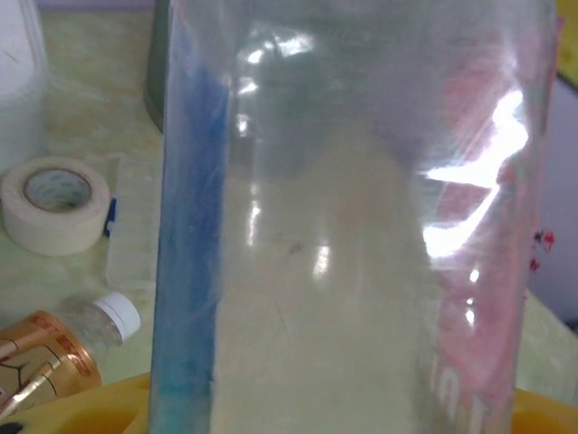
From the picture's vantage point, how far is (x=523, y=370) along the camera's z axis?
0.432 metres

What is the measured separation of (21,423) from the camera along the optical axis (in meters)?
0.065

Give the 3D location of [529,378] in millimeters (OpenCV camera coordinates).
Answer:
(258, 174, 427)

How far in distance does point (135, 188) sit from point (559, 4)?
12.35 inches

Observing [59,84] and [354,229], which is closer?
[354,229]

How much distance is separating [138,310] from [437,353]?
0.283 metres

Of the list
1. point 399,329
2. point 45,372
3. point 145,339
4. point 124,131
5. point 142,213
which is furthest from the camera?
point 124,131

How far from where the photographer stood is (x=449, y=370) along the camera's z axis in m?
0.055

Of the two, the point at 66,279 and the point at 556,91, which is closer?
the point at 66,279

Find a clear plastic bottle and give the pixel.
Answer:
(323, 220)

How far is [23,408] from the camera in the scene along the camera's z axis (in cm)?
19.5

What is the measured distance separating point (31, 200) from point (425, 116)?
0.297 meters

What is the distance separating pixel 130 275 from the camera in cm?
31.0

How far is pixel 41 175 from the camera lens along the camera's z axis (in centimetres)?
29.9

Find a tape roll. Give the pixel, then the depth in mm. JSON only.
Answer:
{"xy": [56, 201], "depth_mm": 294}

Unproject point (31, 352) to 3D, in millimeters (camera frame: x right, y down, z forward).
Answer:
(-129, 68, 207)

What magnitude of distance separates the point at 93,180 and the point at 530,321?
503 millimetres

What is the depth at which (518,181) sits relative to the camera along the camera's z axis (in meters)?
0.059

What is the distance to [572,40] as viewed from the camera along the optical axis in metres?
0.164
